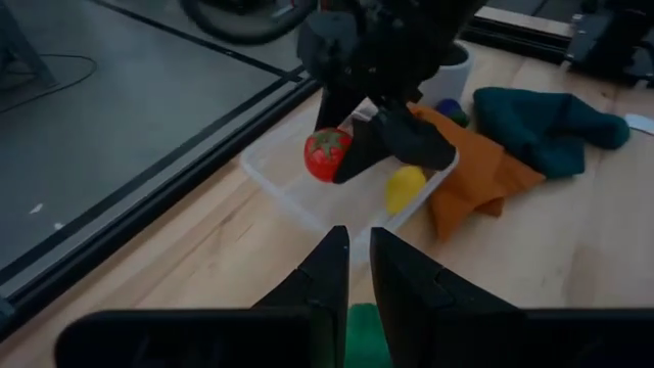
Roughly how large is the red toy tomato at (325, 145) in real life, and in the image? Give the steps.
Physical span ~ 4.8 cm
Edges: (312, 174), (334, 129)
Span in pixels = sqrt((334 - 312)**2 + (174 - 129)**2) = 50 px
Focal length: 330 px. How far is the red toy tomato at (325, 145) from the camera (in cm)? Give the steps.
Depth = focal length * physical span / span in pixels = 330 * 4.8 / 50 = 31.7 cm
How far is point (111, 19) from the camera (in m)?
2.977
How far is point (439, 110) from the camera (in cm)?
46.3
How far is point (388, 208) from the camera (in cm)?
35.0
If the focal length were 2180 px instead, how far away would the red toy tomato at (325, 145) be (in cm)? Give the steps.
Depth = focal length * physical span / span in pixels = 2180 * 4.8 / 50 = 209.3 cm
